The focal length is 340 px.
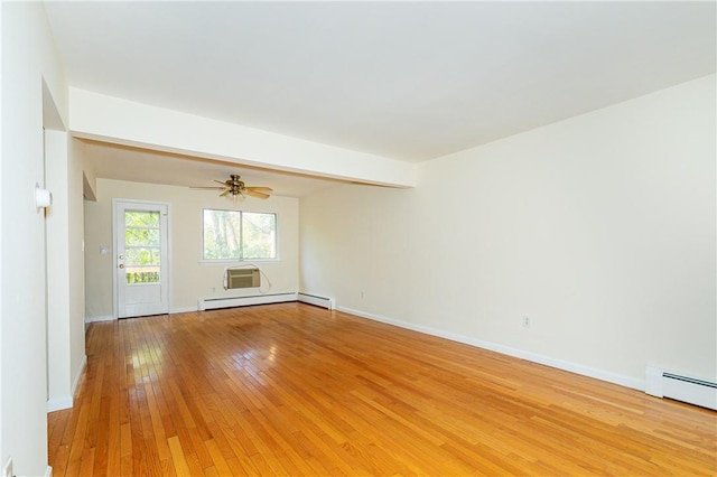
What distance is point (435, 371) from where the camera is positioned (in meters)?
3.39

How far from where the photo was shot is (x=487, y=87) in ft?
8.77

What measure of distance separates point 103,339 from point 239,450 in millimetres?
3662

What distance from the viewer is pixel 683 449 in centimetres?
209

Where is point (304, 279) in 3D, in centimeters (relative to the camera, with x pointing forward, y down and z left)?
(785, 94, 124)

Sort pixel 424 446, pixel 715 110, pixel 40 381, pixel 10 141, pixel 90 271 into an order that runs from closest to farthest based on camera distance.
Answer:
pixel 10 141
pixel 40 381
pixel 424 446
pixel 715 110
pixel 90 271

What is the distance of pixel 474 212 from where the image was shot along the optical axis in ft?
14.0

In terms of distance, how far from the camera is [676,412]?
2.53m

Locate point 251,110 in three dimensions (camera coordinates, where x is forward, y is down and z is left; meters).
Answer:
(3.08, -1.15, 0.96)

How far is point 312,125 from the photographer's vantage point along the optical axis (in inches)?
137

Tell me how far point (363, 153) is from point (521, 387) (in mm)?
3130

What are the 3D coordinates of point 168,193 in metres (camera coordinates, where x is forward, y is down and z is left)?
(6.47, -0.86, 3.59)

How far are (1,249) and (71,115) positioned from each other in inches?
79.0

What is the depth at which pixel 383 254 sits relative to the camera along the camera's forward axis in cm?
566

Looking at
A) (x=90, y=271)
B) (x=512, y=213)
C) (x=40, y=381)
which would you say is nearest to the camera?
(x=40, y=381)

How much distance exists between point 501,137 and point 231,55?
2948 millimetres

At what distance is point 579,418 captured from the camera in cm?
245

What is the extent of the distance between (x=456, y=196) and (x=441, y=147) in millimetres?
678

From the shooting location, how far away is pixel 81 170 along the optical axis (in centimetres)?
344

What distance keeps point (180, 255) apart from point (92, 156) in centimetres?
262

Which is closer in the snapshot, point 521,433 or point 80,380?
point 521,433

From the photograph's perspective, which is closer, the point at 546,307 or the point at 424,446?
the point at 424,446

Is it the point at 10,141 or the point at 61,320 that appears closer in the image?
the point at 10,141
